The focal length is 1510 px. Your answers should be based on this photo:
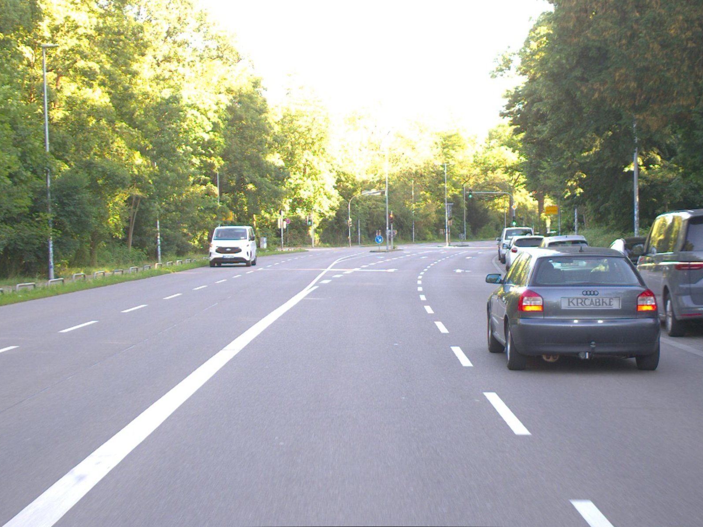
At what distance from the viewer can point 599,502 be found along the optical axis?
28.8 ft

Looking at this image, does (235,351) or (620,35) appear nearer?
(235,351)

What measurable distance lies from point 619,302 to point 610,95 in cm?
2211

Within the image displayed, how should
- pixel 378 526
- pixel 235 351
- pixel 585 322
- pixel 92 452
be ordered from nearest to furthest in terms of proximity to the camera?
pixel 378 526, pixel 92 452, pixel 585 322, pixel 235 351

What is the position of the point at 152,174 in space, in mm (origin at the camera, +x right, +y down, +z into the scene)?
(-8546, -3803, 64783)

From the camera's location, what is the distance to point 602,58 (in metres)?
40.4

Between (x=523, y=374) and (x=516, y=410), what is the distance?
3436mm

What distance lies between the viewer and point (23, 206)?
48.9 meters

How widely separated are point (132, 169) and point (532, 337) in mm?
44874

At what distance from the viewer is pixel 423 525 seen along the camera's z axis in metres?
8.12

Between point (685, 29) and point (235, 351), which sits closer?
point (235, 351)

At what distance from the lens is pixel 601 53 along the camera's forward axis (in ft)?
132

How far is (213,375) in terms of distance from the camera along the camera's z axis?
53.7 feet

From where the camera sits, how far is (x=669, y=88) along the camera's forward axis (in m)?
33.9

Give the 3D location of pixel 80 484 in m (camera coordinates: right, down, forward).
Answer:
(-1.66, 1.35, 9.24)

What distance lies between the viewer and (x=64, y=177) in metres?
55.5

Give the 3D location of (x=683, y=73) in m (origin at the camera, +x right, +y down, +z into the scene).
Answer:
(7.46, -4.23, 33.74)

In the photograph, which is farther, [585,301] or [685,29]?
[685,29]

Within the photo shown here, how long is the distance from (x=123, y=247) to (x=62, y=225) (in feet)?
81.4

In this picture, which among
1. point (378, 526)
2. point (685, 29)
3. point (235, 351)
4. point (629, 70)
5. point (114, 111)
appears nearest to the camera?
point (378, 526)

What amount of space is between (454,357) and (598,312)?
3.62 meters

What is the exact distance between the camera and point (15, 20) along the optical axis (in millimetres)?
54624

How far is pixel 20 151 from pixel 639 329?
118 feet
